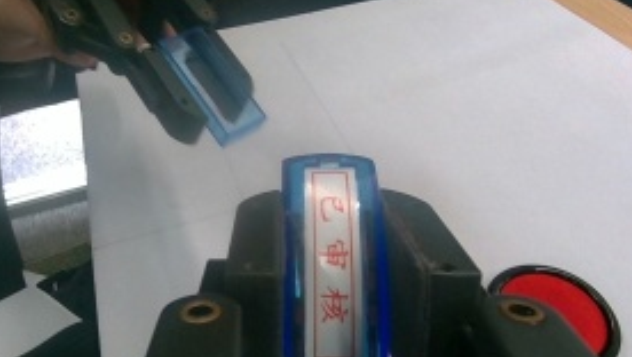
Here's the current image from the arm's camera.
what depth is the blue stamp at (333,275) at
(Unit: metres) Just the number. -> 0.086
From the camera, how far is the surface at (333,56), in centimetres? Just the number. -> 48.2
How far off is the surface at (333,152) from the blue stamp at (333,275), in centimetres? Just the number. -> 30.4
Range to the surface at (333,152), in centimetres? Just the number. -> 38.8
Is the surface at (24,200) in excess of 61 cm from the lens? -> yes
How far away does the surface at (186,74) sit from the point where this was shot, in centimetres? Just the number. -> 20.7
